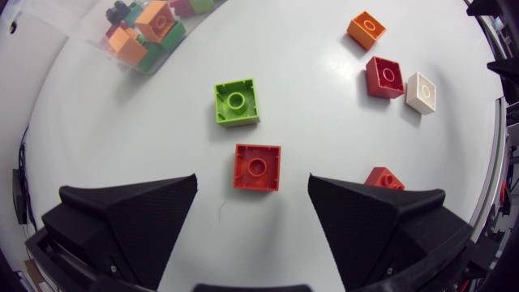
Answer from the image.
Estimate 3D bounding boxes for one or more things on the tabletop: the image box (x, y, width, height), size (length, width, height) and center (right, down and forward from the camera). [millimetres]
1. red toy block: [366, 57, 38, 41], [40, 38, 24], [118, -59, 135] mm
2. red toy block: [234, 144, 47, 47], [33, 32, 21], [-1, 16, 139] mm

